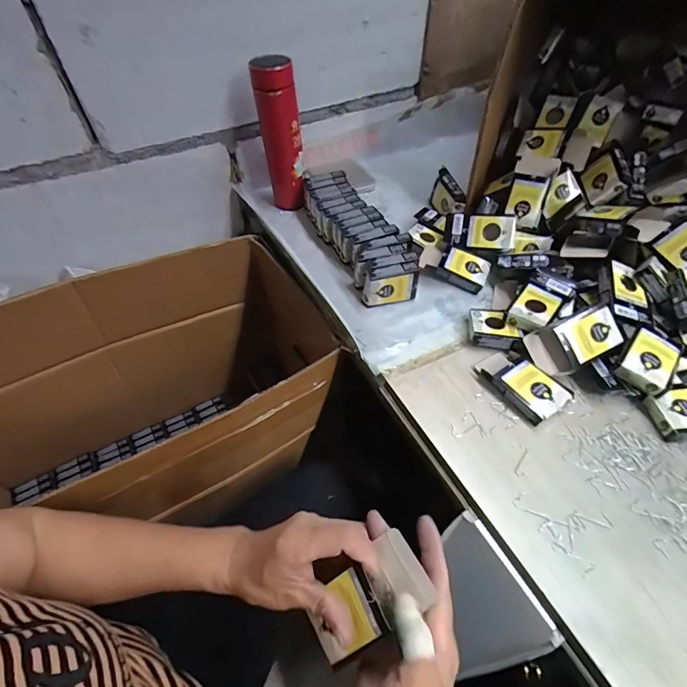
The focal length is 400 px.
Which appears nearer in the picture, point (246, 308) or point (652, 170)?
point (652, 170)

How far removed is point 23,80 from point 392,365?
60.8 cm

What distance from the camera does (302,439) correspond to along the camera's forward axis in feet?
2.112

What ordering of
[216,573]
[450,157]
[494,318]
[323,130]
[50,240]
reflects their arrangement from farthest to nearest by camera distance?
[450,157] → [323,130] → [50,240] → [494,318] → [216,573]

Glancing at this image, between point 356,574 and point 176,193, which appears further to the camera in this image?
point 176,193

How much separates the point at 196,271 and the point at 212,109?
13.92 inches

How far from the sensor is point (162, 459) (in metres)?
0.456

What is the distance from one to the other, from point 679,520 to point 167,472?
53.6 cm

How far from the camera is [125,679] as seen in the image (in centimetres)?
25.1

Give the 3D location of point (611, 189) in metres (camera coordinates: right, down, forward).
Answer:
(0.389, -0.223, 0.582)

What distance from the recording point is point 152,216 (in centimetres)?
72.2

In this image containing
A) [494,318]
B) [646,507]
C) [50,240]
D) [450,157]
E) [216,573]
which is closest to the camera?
[216,573]

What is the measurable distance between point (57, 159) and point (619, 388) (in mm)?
817

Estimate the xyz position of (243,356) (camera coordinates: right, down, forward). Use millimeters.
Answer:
(-232, 31, 932)

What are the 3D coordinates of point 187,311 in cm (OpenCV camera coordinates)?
(-30.3, -6.3, 78.1)

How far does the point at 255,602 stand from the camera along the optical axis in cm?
31.3

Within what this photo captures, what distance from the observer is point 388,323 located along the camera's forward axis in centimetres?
55.0

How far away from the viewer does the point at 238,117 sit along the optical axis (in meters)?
0.712

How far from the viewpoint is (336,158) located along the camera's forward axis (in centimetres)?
84.0

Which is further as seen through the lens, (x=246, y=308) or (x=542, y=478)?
(x=246, y=308)

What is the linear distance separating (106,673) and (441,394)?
0.375m

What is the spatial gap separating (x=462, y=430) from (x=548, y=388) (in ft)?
0.359

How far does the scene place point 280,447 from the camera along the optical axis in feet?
1.994
